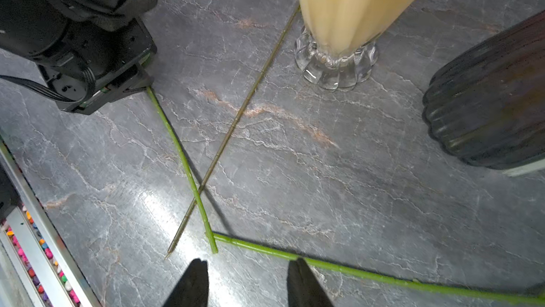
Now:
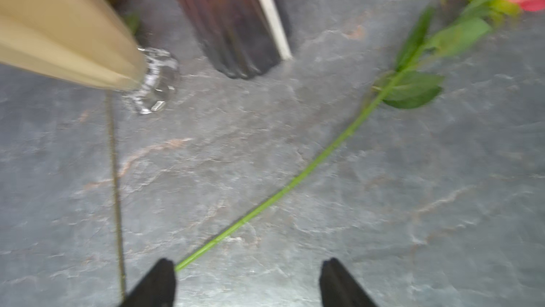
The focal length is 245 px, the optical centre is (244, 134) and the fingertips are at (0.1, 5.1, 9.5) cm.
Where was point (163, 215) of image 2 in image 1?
[264, 188]
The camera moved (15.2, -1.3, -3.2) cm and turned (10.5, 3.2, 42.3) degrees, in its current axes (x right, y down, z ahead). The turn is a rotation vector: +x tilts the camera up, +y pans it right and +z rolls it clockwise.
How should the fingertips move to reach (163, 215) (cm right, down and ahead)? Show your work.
Match in image 1: (264, 188)
Lens distortion: small
Without the rotation = (264, 188) rotated by (-10.5, -3.2, -42.3) degrees = (301, 208)
Parallax in x = 301 - 163 = 138 px
Pixels from centre = 301 - 244 = 57 px
Depth = (focal length * move right - pixels from centre * move ahead) / parallax = (245 * 15.2 - 57 * (-3.2)) / 138 = (3724 - (-182.4)) / 138 = 3906.4 / 138 = 28.3 cm
Right of the camera ≈ -9.5 cm
Down from the camera ≈ 8.7 cm
Offset = (right, down, depth) - fingertips = (-9.5, 8.7, 28.3) - (0.1, 5.1, 9.5) = (-9.6, 3.6, 18.8) cm
Would closing now pinch that exact spot? no
